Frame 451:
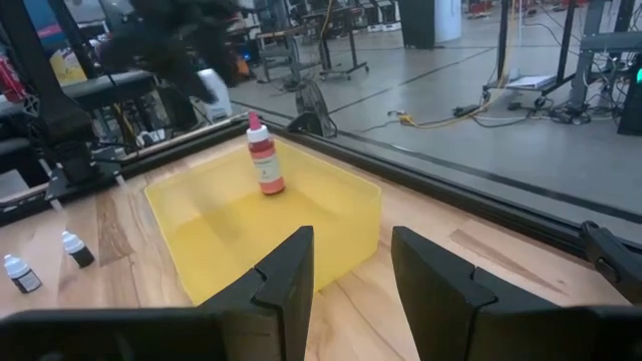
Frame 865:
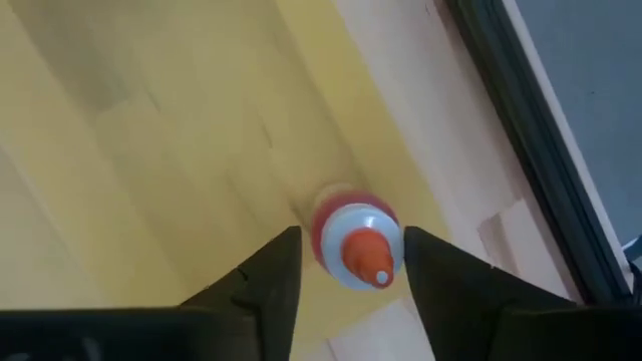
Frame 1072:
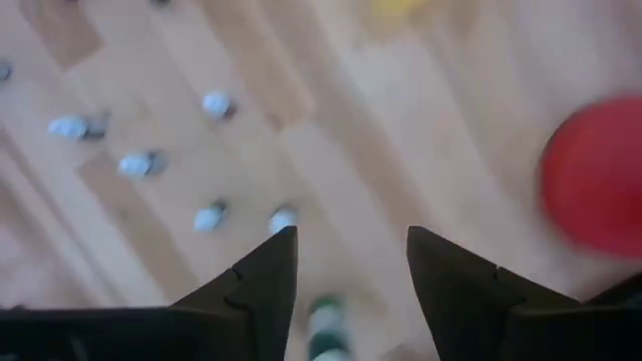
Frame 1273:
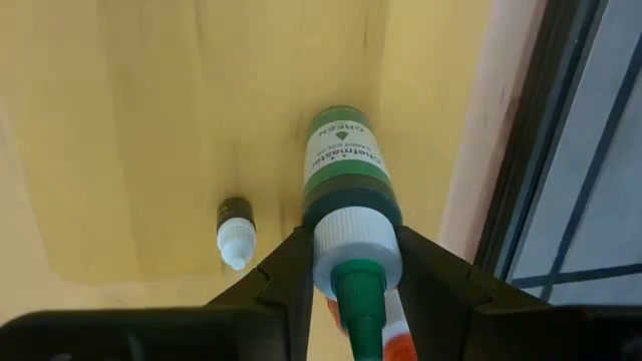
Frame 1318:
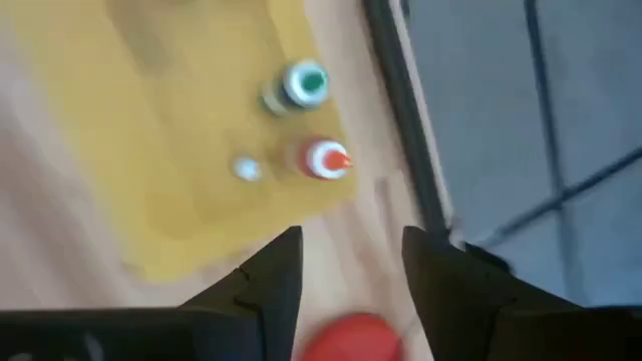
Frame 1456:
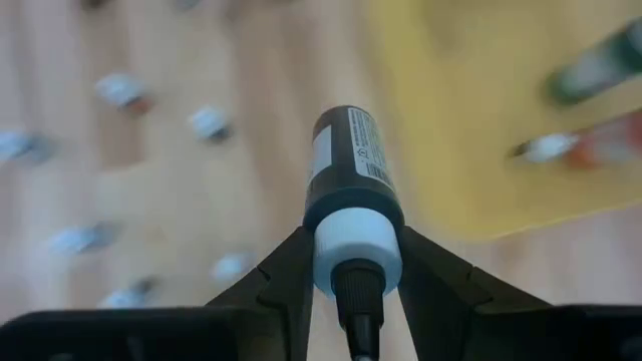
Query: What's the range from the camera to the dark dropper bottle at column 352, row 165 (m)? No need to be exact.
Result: 0.11
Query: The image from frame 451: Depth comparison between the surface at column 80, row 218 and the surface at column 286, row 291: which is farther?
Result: surface at column 80, row 218
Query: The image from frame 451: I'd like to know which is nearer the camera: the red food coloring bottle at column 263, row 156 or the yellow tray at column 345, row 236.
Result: yellow tray
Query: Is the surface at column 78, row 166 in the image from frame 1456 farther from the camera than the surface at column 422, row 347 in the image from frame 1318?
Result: no
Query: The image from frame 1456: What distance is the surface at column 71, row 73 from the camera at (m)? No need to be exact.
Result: 0.29
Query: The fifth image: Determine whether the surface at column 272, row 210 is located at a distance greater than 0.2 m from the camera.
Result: yes
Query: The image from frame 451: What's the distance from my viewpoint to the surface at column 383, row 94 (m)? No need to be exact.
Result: 3.46
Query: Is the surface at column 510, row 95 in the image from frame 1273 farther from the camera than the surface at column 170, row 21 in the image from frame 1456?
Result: no
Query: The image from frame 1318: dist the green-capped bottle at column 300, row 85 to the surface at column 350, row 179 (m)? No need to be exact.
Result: 0.14
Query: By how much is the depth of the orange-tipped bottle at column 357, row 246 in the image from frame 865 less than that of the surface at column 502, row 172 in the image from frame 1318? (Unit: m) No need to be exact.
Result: 1.44
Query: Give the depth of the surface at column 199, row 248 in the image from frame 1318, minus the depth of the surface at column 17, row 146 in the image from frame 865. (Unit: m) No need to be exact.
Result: 0.13
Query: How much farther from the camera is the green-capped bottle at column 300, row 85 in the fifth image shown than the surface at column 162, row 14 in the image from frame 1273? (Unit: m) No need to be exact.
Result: 0.10
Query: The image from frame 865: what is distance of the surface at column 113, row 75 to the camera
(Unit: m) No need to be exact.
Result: 0.18
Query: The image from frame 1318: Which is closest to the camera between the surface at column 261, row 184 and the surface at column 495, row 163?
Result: surface at column 261, row 184
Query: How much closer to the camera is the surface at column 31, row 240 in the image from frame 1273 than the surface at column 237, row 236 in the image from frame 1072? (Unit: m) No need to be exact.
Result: 0.15
